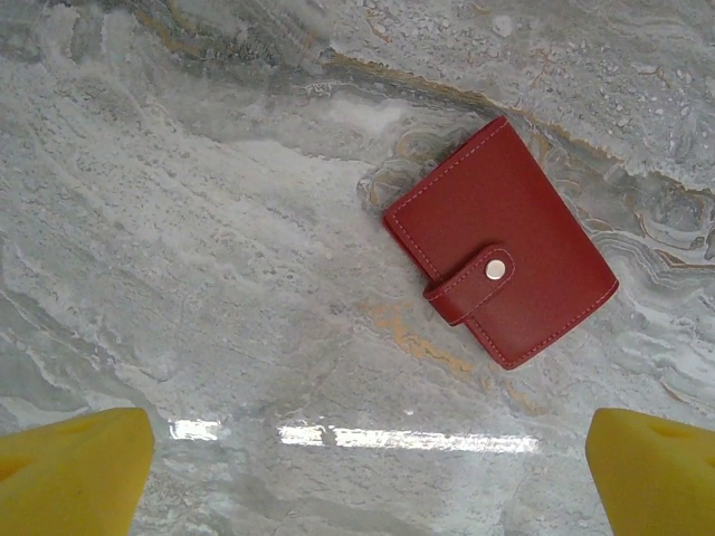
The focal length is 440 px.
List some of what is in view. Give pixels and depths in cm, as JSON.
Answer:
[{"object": "silver snap", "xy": [495, 268], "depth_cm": 20.4}]

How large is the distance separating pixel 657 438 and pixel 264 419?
18.1 cm

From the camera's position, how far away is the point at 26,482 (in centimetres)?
6.2

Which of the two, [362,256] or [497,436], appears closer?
[362,256]

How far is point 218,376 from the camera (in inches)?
8.31

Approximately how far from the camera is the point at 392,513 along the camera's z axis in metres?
0.237

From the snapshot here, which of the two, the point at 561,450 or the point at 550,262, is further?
the point at 561,450

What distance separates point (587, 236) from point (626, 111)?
0.249 feet

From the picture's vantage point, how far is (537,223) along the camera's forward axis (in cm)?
20.8

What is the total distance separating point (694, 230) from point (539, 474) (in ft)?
0.542

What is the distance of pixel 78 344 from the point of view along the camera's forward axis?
0.198 meters

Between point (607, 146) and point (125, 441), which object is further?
point (607, 146)

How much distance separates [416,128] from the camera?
0.213m

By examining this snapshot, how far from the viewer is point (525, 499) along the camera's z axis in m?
0.250

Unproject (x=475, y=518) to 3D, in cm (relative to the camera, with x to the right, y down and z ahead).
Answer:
(6.4, 14.2, 24.6)

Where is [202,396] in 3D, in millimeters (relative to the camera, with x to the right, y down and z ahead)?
(-77, 62, 211)

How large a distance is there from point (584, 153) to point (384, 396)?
165 millimetres

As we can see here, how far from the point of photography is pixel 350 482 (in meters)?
0.230
